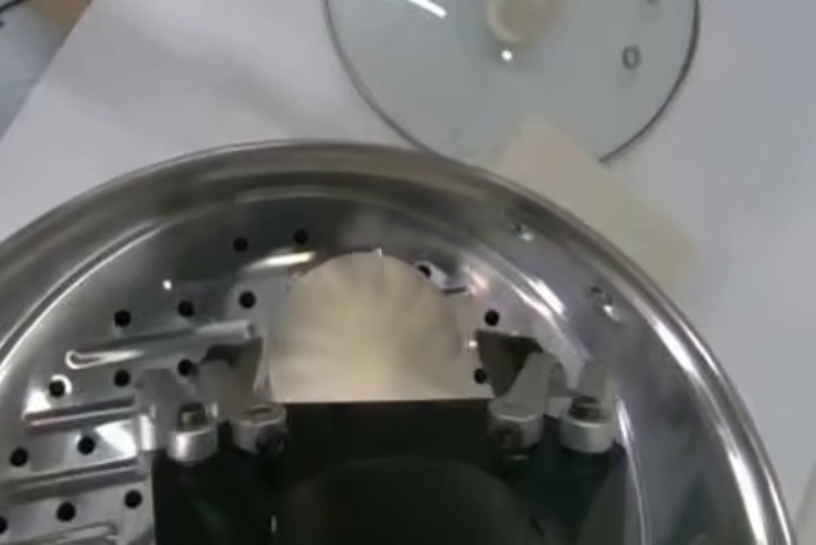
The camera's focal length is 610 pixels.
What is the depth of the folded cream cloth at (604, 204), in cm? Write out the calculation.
Real size: about 16.1 cm
Opposite edges: (512, 139), (693, 267)
Size in the image = sqrt((693 - 512)^2 + (267 - 139)^2) = 222 px
Depth = focal length * real size / size in the image = 610 * 16.1 / 222 = 44.2 cm
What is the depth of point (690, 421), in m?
0.233
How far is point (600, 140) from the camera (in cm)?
43.4
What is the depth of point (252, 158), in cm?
25.2
